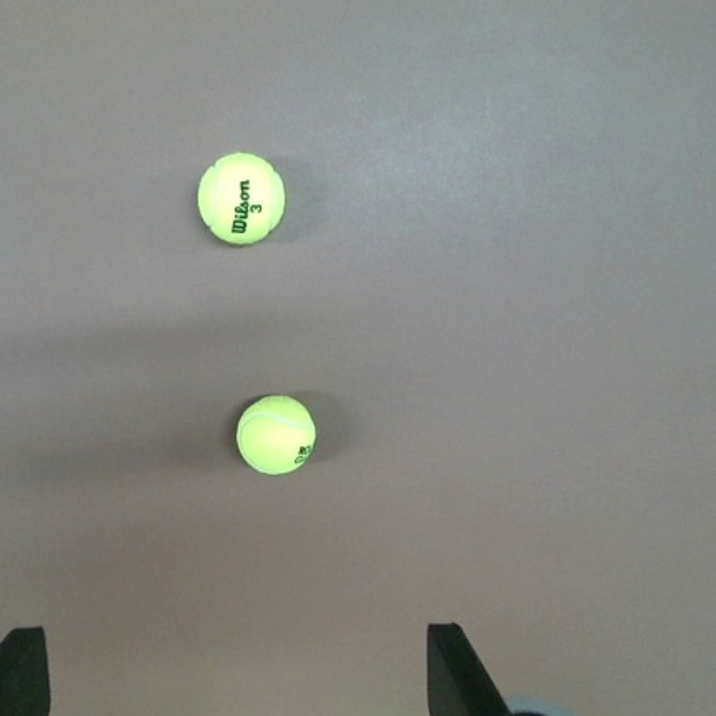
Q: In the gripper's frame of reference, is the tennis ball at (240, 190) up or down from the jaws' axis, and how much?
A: Move the gripper 0.18 m up.
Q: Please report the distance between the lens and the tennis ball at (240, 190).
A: 0.49 m from the camera.
